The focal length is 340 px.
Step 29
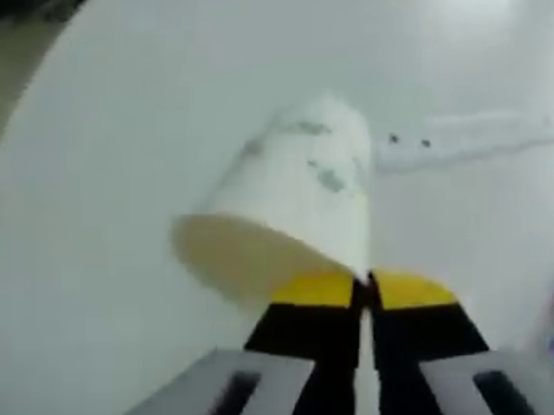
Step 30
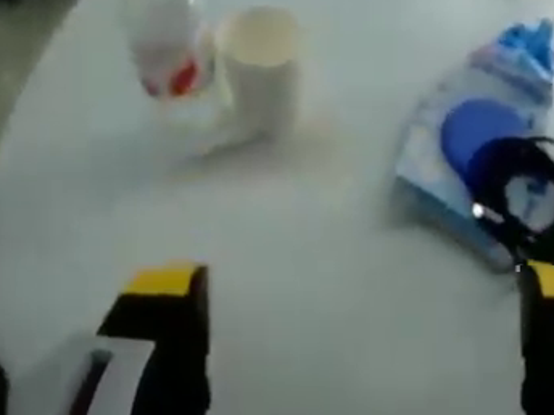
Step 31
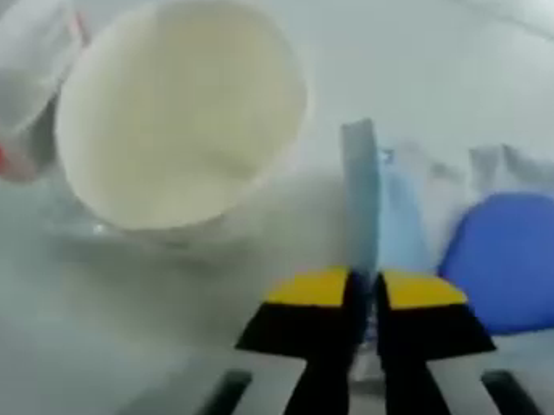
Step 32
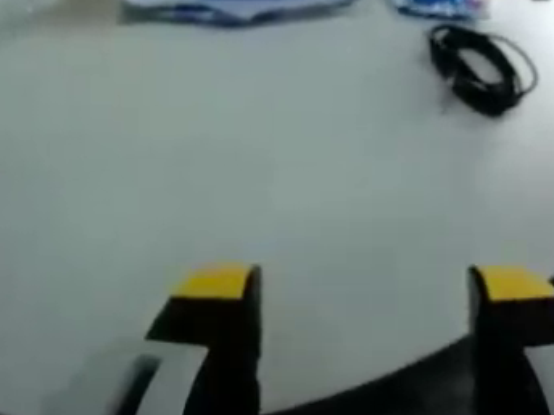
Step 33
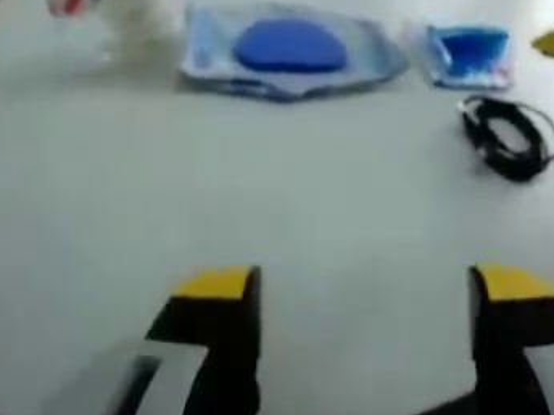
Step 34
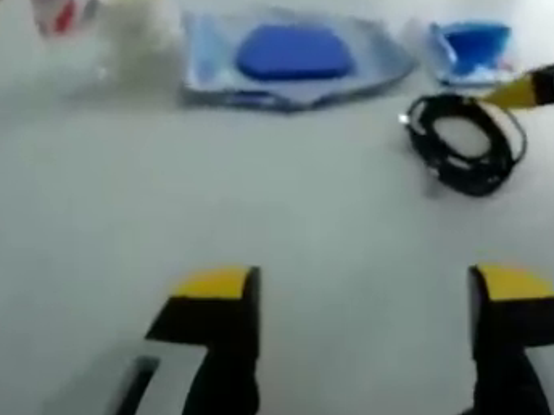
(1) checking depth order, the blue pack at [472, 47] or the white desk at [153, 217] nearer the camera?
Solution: the white desk
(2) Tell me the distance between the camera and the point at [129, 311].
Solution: approx. 0.185 m
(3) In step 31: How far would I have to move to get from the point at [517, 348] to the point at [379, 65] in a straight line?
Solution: approx. 0.181 m
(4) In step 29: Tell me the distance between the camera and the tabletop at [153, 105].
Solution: approx. 0.349 m
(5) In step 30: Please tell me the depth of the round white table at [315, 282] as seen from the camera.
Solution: approx. 0.213 m
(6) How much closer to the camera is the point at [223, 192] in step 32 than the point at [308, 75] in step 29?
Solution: 0.190 m
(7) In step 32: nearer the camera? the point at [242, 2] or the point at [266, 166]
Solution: the point at [266, 166]
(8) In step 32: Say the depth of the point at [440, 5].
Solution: approx. 0.278 m
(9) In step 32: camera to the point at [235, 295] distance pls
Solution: approx. 0.101 m
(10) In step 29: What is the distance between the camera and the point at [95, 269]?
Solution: approx. 0.252 m
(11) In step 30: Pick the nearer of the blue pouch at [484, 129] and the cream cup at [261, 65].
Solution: the cream cup
